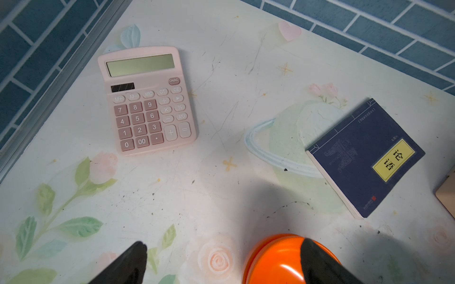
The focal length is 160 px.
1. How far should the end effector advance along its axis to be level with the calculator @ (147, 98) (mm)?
~188 millimetres
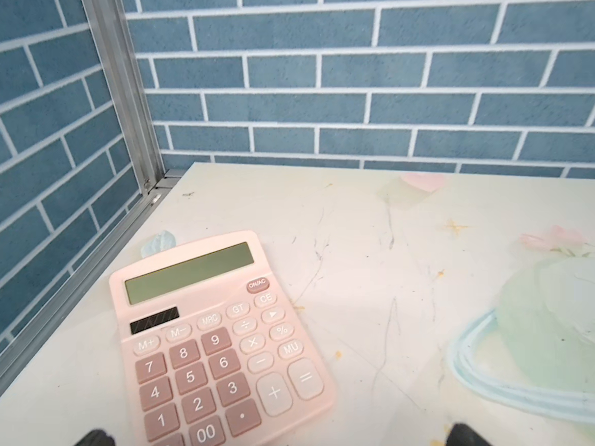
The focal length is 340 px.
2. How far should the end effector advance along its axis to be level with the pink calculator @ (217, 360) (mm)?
~93 millimetres
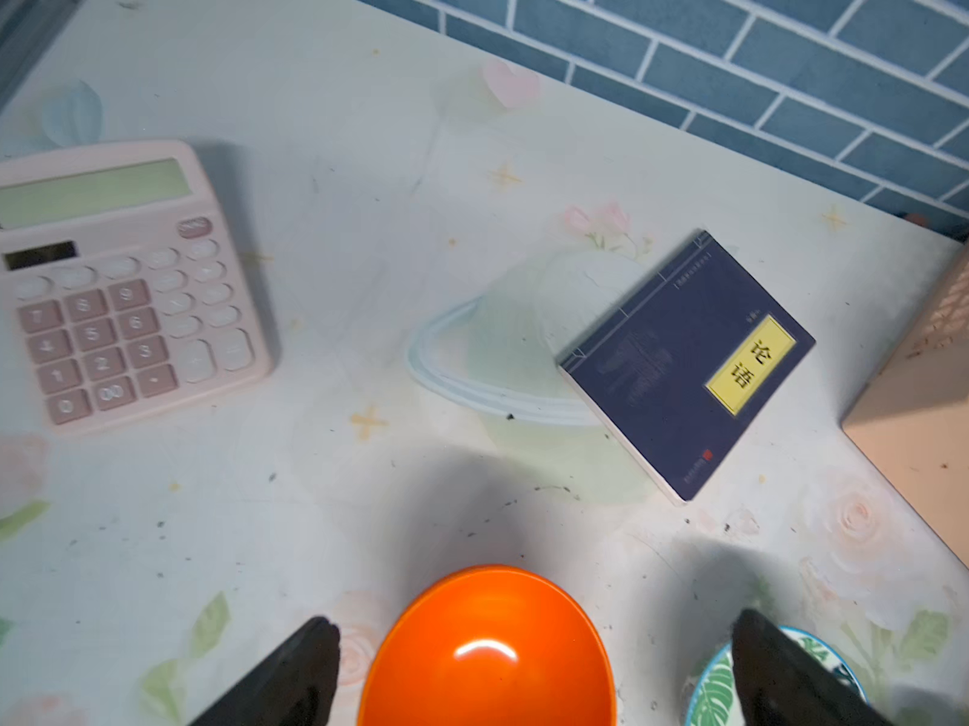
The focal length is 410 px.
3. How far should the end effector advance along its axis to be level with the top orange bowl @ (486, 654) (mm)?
~81 millimetres
